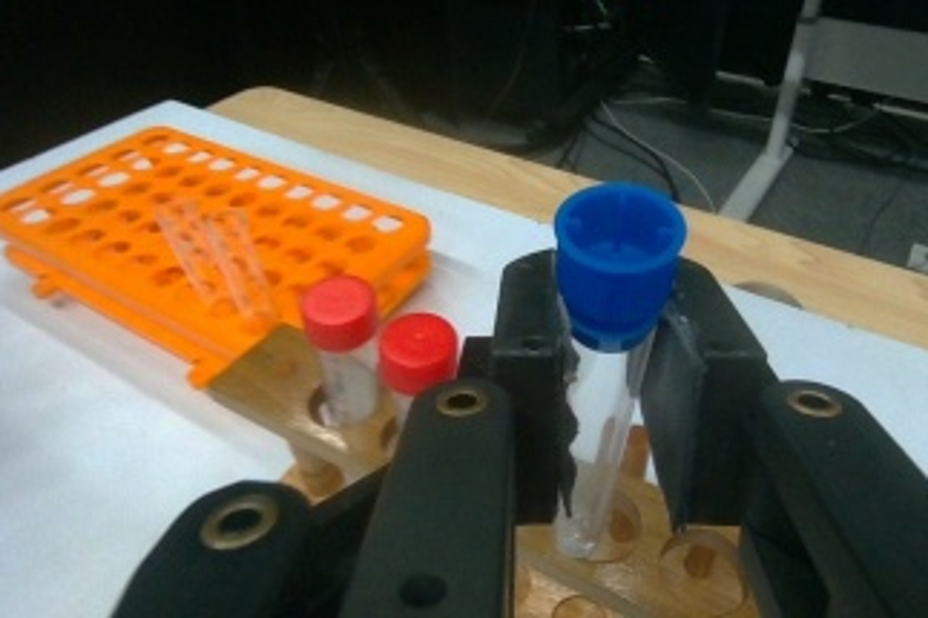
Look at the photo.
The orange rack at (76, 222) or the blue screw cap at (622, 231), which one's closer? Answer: The blue screw cap
